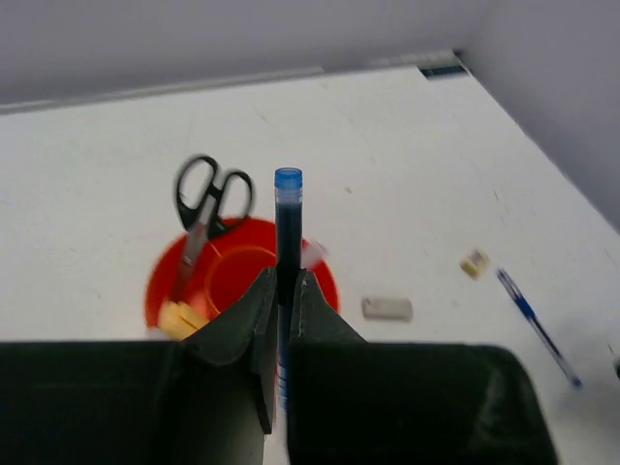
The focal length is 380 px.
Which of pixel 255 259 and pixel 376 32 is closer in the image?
pixel 255 259

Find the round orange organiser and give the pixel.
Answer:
(325, 282)

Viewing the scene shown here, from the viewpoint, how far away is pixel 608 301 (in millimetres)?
501

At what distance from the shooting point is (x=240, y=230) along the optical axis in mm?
325

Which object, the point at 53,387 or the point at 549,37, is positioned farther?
the point at 549,37

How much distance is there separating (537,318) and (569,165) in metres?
0.345

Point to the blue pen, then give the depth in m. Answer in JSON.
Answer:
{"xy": [534, 325], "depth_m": 0.451}

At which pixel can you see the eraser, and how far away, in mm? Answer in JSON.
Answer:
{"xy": [387, 308], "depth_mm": 414}

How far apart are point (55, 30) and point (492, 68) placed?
2.393 feet

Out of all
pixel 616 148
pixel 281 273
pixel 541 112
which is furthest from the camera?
pixel 541 112

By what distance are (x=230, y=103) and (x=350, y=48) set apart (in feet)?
0.828

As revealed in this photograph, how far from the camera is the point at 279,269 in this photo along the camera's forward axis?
0.141 metres

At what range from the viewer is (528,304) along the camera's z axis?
46.6 centimetres

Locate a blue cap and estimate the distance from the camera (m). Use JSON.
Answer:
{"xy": [289, 178], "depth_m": 0.129}

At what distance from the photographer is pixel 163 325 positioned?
241 mm

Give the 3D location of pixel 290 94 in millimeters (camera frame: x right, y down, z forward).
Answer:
(-19, -213, 570)

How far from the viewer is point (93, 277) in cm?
36.7

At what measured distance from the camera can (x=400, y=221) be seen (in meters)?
0.491

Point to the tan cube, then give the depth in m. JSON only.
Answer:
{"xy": [474, 263], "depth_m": 0.468}

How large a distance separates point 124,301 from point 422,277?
1.075 feet

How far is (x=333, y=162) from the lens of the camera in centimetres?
51.8

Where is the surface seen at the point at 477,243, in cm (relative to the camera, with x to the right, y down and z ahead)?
(23.1, 1.0, 50.2)
